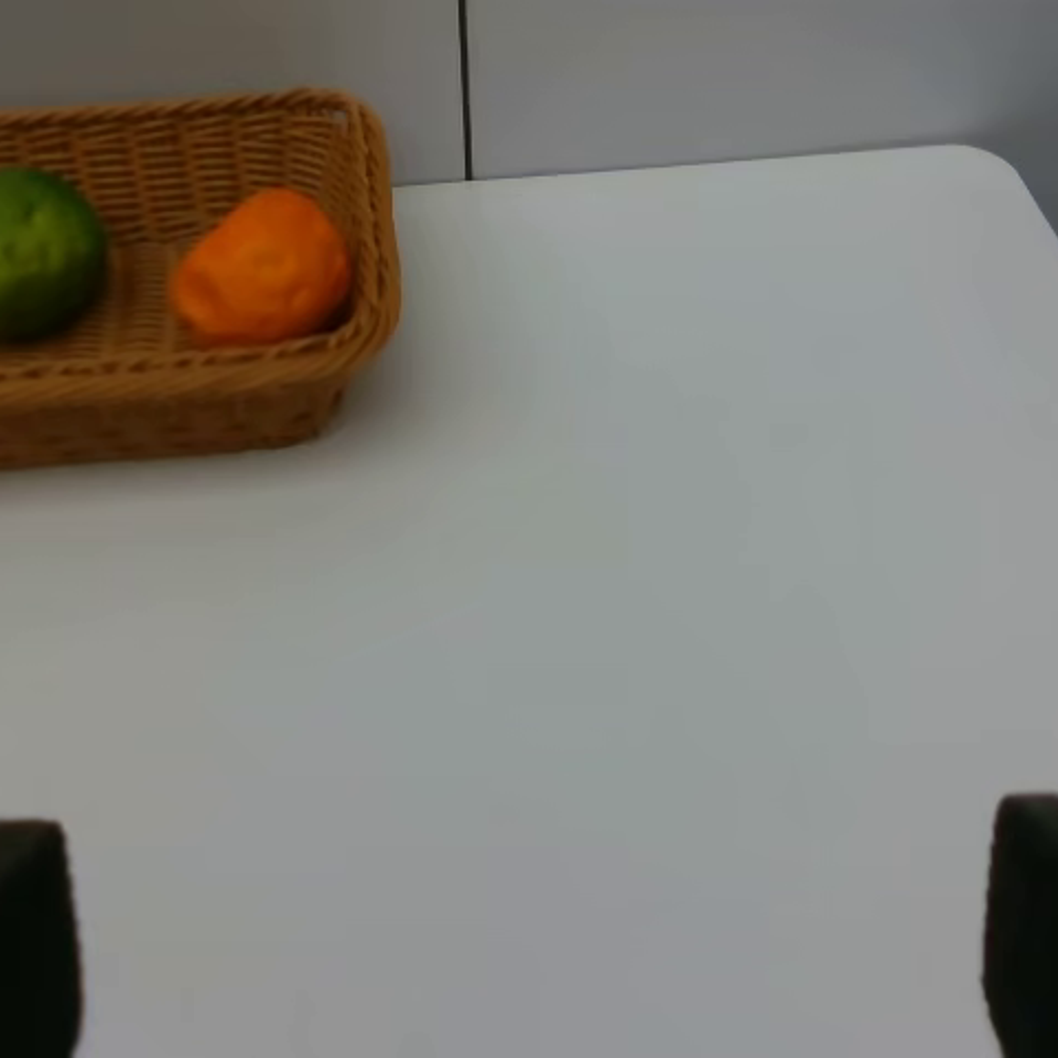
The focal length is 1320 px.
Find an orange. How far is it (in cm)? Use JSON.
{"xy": [263, 276], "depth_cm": 51.4}
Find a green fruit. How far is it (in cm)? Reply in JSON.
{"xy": [9, 252], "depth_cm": 55.2}
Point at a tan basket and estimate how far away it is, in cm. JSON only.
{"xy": [122, 386], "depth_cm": 48.6}
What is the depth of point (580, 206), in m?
0.68
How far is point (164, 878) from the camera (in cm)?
42.0
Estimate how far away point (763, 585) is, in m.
0.50
